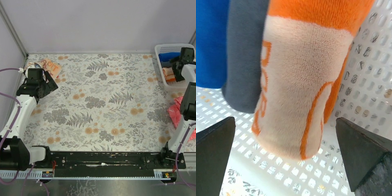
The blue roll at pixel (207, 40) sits 0.140 m from the gripper's fingertips.
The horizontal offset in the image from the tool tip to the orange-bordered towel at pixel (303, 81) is 0.015 m to the right.
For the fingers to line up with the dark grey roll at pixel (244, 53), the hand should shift 0.043 m to the left.
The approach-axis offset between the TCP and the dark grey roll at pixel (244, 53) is 0.074 m.
